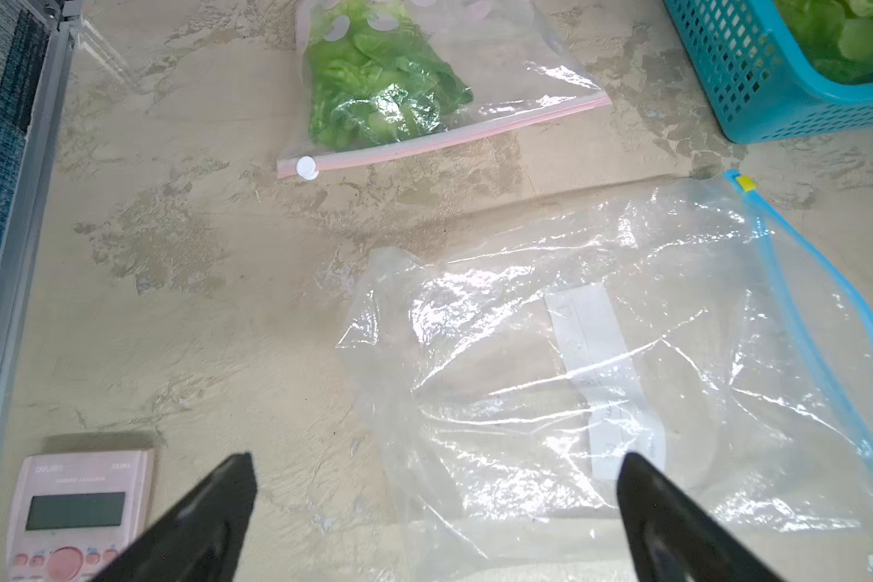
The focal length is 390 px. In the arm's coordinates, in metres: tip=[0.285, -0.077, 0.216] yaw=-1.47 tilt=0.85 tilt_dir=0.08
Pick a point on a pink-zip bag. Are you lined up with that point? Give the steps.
Pink-zip bag: at (437, 62)
Going straight down, the gripper lands at: (431, 434)
Gap right in the image ≈ 0.004 m
Gap up in the image ≈ 0.243 m
Image right, in the arm's axes = (cos(yaw), sin(yaw)) = (cos(-1.47), sin(-1.47)) = (0.101, -0.995)
Image up, in the arm's axes = (-sin(yaw), cos(yaw)) = (0.995, 0.101)
Move = gap right * image right + gap up * image up = 0.004 * (0.101, -0.995) + 0.243 * (0.995, 0.101) = (0.242, 0.021) m
New position = tip + move = (0.285, -0.077) + (0.242, 0.021) = (0.527, -0.056) m
Distance to move = sqrt(0.242^2 + 0.021^2) = 0.243 m
Lined up (within 0.02 m)? 0.243 >= 0.02, so no
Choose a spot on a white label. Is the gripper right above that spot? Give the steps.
White label: at (623, 427)
Going straight down, the gripper lands at: (431, 434)
Gap right in the image ≈ 0.142 m
Gap up in the image ≈ 0.004 m
Image right, in the arm's axes = (cos(yaw), sin(yaw)) = (cos(-1.47), sin(-1.47)) = (0.101, -0.995)
Image up, in the arm's axes = (-sin(yaw), cos(yaw)) = (0.995, 0.101)
Move = gap right * image right + gap up * image up = 0.142 * (0.101, -0.995) + 0.004 * (0.995, 0.101) = (0.018, -0.141) m
New position = tip + move = (0.285, -0.077) + (0.018, -0.141) = (0.303, -0.218) m
Distance to move = sqrt(0.018^2 + (-0.141)^2) = 0.142 m
Lined up (within 0.02 m)? 0.142 >= 0.02, so no
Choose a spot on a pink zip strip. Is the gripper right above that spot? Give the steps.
Pink zip strip: at (345, 159)
Going straight down, the gripper lands at: (431, 434)
Gap right in the image ≈ -0.063 m
Gap up in the image ≈ 0.176 m
Image right, in the arm's axes = (cos(yaw), sin(yaw)) = (cos(-1.47), sin(-1.47)) = (0.101, -0.995)
Image up, in the arm's axes = (-sin(yaw), cos(yaw)) = (0.995, 0.101)
Move = gap right * image right + gap up * image up = -0.063 * (0.101, -0.995) + 0.176 * (0.995, 0.101) = (0.169, 0.080) m
New position = tip + move = (0.285, -0.077) + (0.169, 0.080) = (0.454, 0.003) m
Distance to move = sqrt(0.169^2 + 0.080^2) = 0.187 m
Lined up (within 0.02 m)? 0.187 >= 0.02, so no
